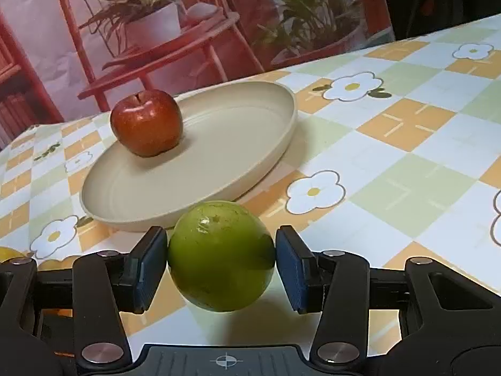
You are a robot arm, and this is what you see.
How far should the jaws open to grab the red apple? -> Close to 6.4 centimetres.
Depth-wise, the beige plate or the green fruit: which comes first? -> Going with the green fruit.
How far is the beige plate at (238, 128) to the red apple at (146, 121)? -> Close to 8.1 centimetres.
